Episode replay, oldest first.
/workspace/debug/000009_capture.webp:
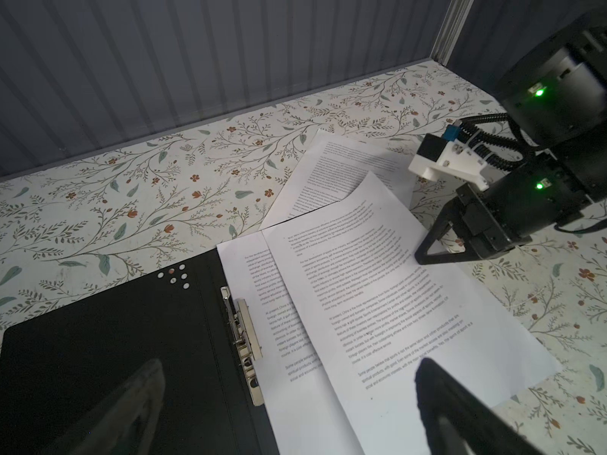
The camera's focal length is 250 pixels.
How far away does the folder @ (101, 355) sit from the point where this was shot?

Depth: 29 cm.

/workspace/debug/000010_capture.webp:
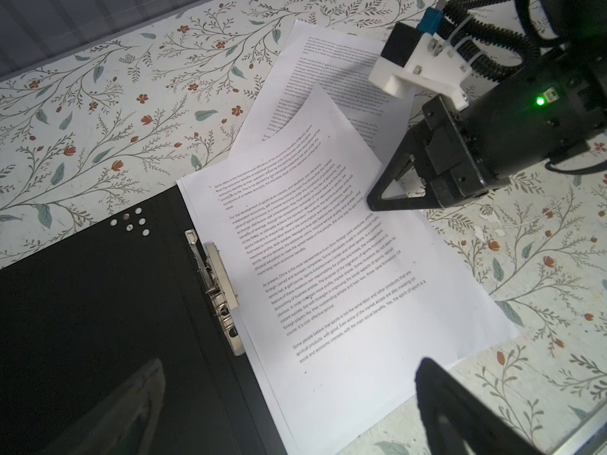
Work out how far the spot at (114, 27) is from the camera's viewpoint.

It's roughly 42 cm from the lens.

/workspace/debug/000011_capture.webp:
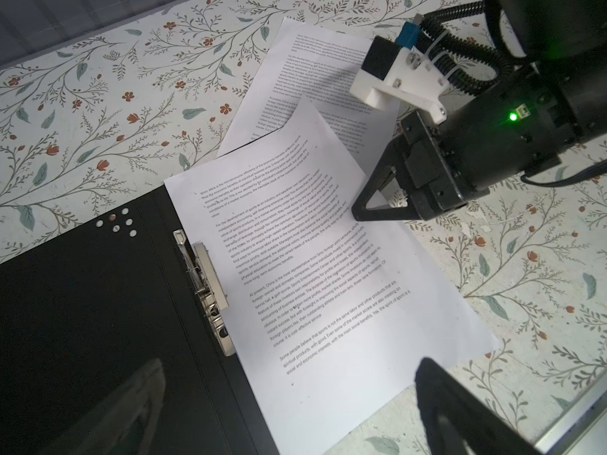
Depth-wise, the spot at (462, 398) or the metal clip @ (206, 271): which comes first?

Pretty sure it's the spot at (462, 398).

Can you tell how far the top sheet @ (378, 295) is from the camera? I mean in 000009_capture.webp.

About 35 cm from the camera.

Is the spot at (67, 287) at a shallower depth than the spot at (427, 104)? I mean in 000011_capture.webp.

Nope.

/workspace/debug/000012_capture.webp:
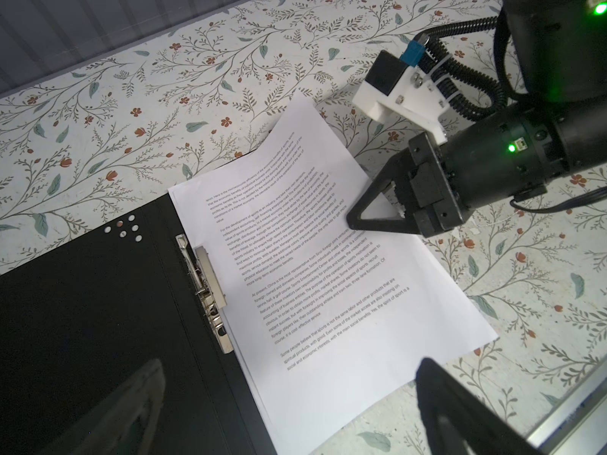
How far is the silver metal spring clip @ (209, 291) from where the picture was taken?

That's 27 cm.

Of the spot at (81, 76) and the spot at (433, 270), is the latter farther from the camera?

Nope.

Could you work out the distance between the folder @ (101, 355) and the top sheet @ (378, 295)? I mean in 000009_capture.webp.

Straight line: 35 cm.

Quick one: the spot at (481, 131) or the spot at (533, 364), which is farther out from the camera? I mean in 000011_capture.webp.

The spot at (533, 364) is the more distant one.

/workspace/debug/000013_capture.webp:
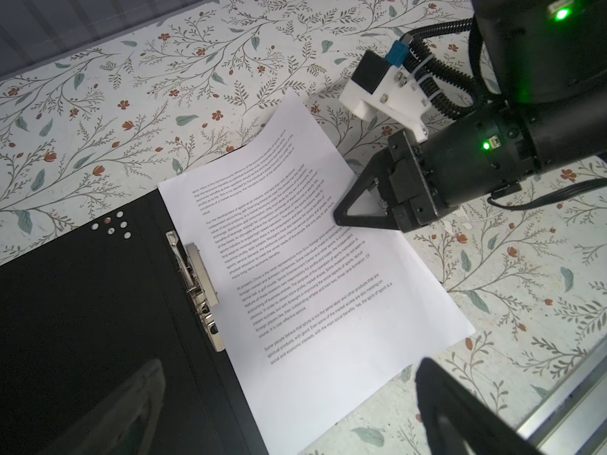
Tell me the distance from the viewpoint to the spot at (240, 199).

It's 31 cm away.

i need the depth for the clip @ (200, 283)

The depth is 26 cm.

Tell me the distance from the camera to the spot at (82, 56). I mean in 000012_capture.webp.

The spot at (82, 56) sits about 44 cm away.

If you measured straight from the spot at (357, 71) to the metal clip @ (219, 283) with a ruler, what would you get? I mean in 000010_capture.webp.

Straight line: 34 cm.

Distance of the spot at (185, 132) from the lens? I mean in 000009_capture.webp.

Roughly 53 cm from the viewpoint.

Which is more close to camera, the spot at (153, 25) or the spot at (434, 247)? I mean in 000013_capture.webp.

The spot at (434, 247) is nearer.

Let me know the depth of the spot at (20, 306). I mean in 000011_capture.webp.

Its depth is about 25 cm.

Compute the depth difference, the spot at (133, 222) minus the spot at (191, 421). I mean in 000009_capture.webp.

It's 14 cm deeper.

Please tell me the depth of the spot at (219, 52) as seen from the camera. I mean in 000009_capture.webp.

51 cm from the camera.

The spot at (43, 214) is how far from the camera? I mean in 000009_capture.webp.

Roughly 40 cm from the viewpoint.

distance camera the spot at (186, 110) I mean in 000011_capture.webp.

It's 35 cm away.

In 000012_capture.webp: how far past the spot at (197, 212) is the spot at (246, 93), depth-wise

Around 9 cm, I think.

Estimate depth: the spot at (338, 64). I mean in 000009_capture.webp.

Roughly 66 cm.

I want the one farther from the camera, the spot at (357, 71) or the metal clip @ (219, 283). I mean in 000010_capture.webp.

The spot at (357, 71) is further away.

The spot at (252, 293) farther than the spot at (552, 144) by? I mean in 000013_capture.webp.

About 11 cm.

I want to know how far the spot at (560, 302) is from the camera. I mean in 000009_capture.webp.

The camera is 36 cm from the spot at (560, 302).

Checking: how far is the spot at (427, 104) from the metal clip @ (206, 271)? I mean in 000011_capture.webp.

approx 24 cm

